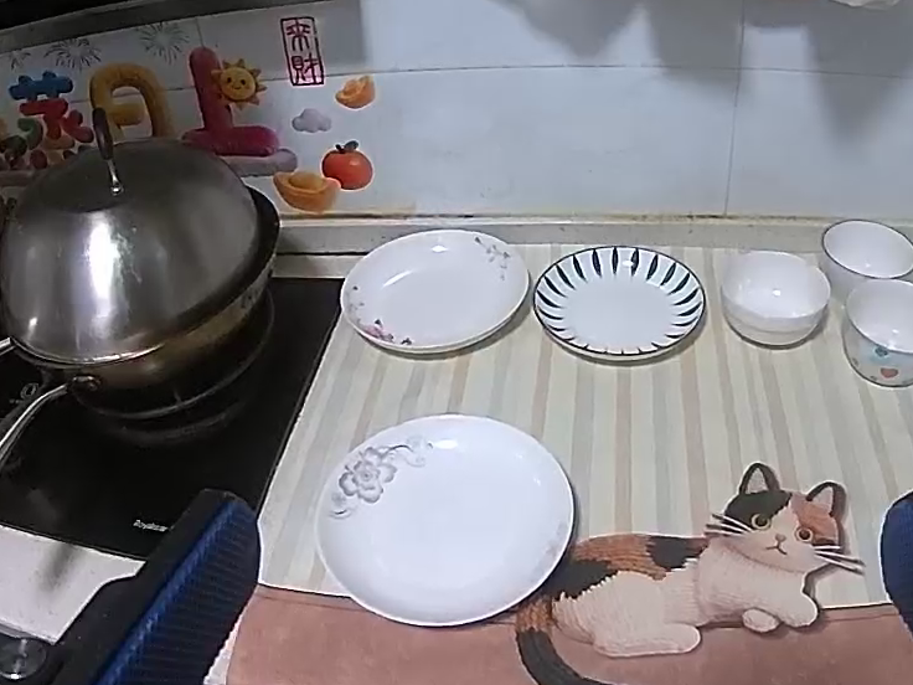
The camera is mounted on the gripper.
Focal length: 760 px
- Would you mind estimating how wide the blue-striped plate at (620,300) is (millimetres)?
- Around 190 mm.
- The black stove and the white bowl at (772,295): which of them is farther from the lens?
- The white bowl.
